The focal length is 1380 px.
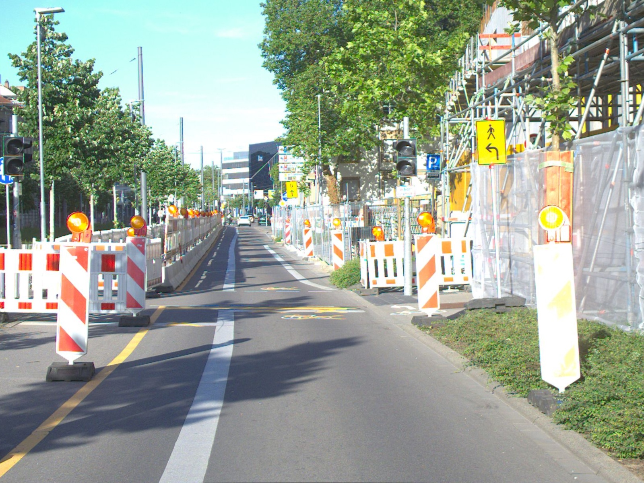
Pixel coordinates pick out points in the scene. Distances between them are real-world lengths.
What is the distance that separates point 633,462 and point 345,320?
40.3 ft

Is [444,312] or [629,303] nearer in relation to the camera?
[629,303]

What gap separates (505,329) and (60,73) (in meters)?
19.6

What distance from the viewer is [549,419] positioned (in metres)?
10.3

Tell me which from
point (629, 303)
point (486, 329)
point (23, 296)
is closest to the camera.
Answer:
point (629, 303)

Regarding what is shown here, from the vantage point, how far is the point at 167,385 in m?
12.5

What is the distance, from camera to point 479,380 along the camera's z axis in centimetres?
1318

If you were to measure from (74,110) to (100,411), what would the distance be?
75.9 feet

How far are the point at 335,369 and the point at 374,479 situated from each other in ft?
19.1

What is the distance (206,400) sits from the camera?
11.5 metres

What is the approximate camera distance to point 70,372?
12932mm

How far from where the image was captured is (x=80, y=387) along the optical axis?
496 inches

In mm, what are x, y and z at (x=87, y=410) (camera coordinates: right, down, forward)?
(-1859, 1337, 10942)

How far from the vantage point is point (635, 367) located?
10.8 metres

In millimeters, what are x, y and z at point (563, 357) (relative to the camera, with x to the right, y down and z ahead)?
(1858, 888, 10627)

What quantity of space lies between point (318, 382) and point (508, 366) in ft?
5.82

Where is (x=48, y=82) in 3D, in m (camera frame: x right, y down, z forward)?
(-6.66, -3.85, 33.56)

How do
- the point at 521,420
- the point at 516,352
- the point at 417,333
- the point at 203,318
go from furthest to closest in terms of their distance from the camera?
the point at 203,318, the point at 417,333, the point at 516,352, the point at 521,420

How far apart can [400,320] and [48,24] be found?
53.3ft

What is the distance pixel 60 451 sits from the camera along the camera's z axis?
9077 mm

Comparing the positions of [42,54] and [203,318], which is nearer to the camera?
[203,318]

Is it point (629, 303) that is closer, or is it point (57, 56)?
point (629, 303)

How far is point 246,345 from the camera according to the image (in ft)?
54.8
